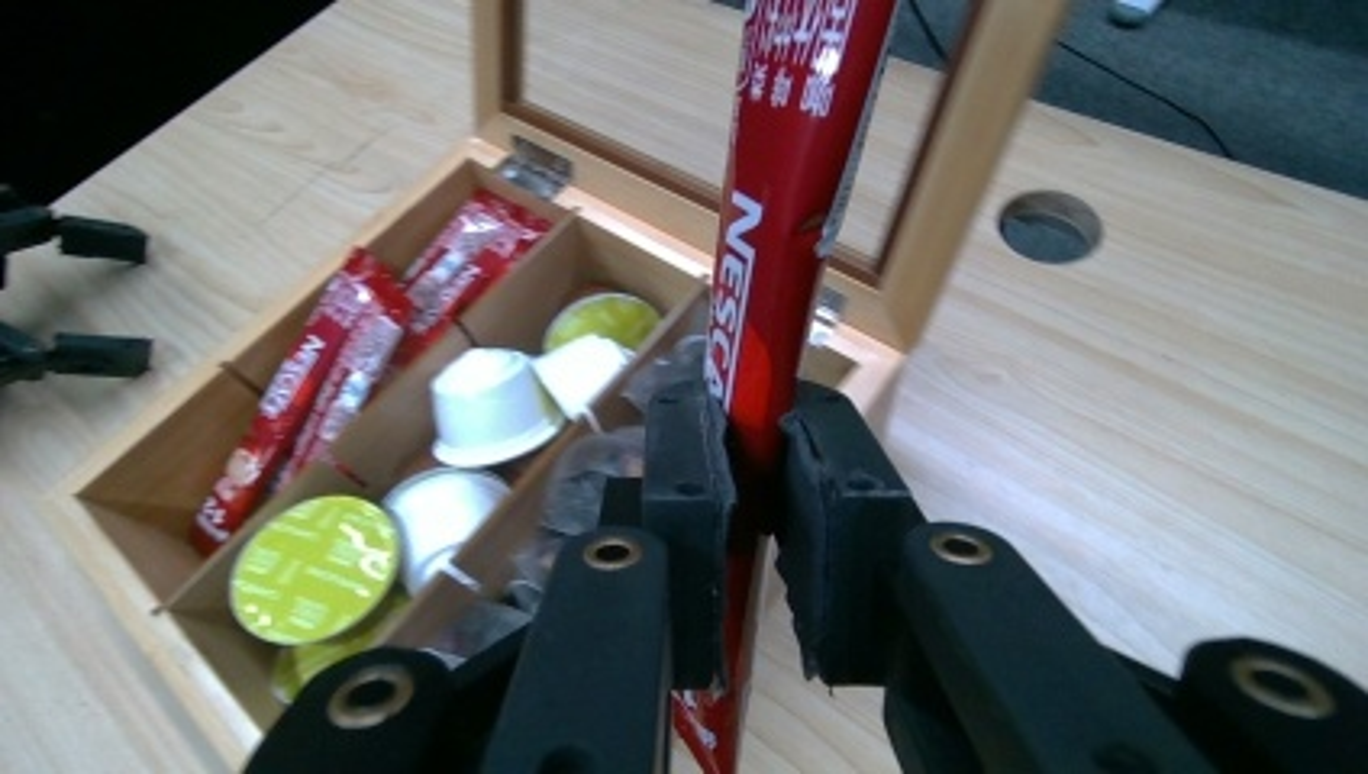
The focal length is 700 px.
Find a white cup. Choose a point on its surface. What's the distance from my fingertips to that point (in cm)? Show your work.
Where the fingertips would meet: at (738, 427), depth ≈ 11.2 cm
White cup: at (495, 411), depth ≈ 25.8 cm
Ahead = object depth - fingertip depth = 25.8 - 11.2 = 14.6 cm
Right of the fingertips ≈ -7.8 cm
Down from the fingertips ≈ 0.2 cm
Distance = sqrt(ahead^2 + right^2 + down^2) = sqrt(14.6^2 + (-7.8)^2 + 0.2^2) = 16.6 cm
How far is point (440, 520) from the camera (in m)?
0.248
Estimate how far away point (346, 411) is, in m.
0.272
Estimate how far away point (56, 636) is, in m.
0.310
